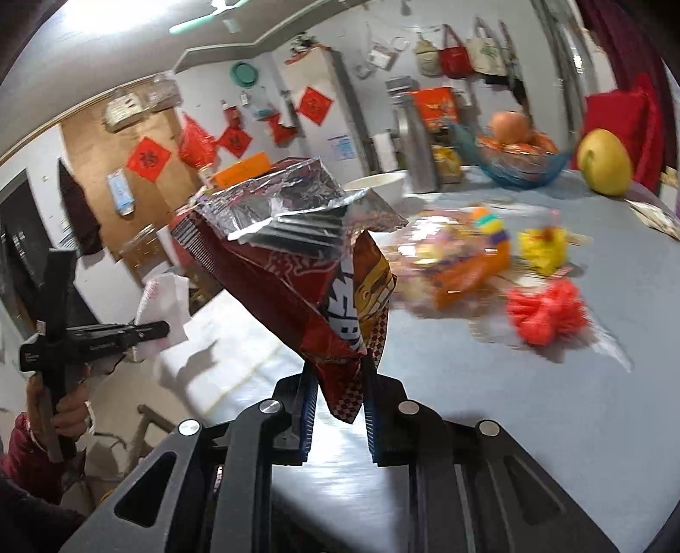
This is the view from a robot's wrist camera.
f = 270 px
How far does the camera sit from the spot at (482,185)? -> It's 16.5 in away.
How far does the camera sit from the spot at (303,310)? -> It's 3.3 in away.
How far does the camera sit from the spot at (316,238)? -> It's 3.0 in away.
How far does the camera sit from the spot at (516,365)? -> It's 5.4 in away.
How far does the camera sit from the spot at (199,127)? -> It's 73.6 in away.
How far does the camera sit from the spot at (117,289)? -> It's 58.5 in away.
